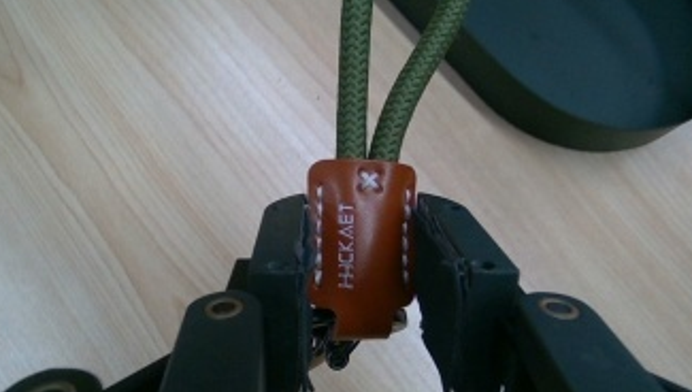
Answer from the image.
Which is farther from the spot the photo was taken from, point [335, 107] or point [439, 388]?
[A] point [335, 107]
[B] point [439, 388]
[A] point [335, 107]
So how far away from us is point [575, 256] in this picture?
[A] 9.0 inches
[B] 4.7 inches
[A] 9.0 inches
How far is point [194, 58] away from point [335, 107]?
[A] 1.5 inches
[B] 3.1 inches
[B] 3.1 inches
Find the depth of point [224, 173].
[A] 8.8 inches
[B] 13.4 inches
[A] 8.8 inches
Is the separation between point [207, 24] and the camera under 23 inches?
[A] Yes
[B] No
[A] Yes
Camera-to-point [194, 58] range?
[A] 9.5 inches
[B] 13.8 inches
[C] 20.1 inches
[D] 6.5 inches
[A] 9.5 inches
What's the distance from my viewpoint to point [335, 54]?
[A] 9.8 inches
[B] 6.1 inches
[A] 9.8 inches
